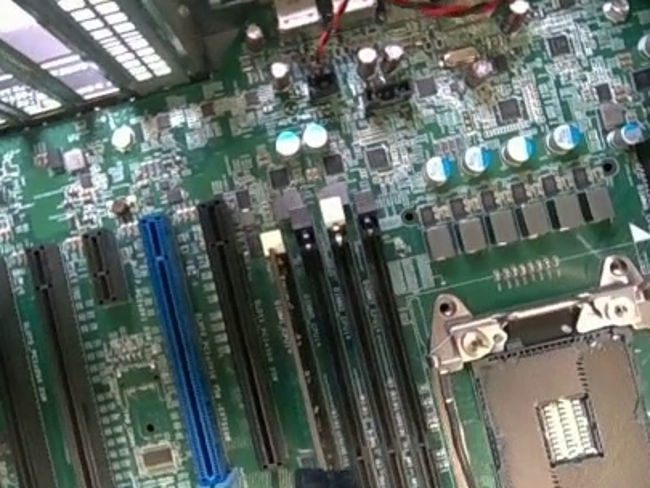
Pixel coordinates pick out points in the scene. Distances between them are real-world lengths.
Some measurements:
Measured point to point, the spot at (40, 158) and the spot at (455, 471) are 17.8 centimetres apart.
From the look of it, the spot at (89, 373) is 21.4 centimetres from the camera.
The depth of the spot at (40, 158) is 21.7 centimetres.
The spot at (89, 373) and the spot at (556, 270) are 16.2 centimetres apart.
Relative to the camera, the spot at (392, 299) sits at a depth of 20.9 centimetres.
